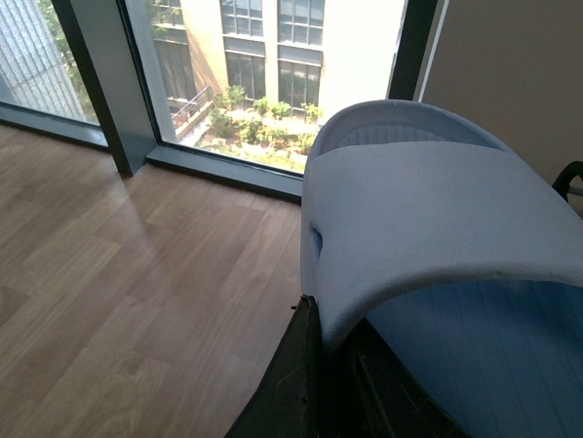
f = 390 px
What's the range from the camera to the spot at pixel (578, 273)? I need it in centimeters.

7.5cm or so.

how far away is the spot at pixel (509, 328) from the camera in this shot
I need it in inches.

Roughly 5.6in from the viewpoint.

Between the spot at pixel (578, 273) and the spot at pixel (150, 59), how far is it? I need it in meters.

I'd say 1.318m.

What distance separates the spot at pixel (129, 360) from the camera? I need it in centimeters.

I'd say 80.9cm.

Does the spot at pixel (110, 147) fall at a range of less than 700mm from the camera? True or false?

false

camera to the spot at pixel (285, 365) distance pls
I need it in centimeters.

I'd say 7.2cm.

